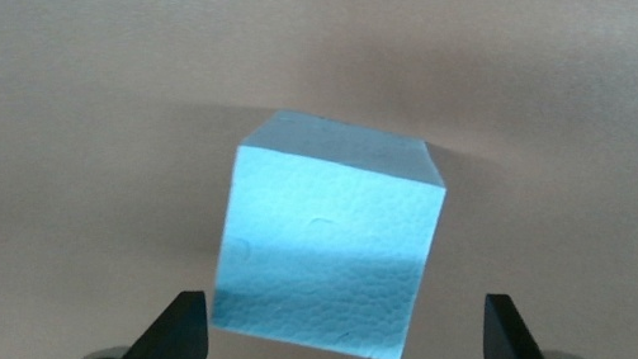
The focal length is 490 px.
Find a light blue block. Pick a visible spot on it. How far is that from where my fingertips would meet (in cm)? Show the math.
Where the fingertips would meet: pixel (344, 323), depth ≈ 16.4 cm
Light blue block: pixel (336, 202), depth ≈ 14.2 cm
Forward = object depth - fingertip depth = 14.2 - 16.4 = -2.2 cm
Right of the fingertips ≈ -0.1 cm
Down from the fingertips ≈ -4.4 cm
Total distance = √(forward² + right² + down²) = √((-2.2)² + (-0.1)² + (-4.4)²) = 4.9 cm
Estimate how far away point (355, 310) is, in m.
0.149
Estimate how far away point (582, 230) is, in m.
0.209
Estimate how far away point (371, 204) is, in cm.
14.2
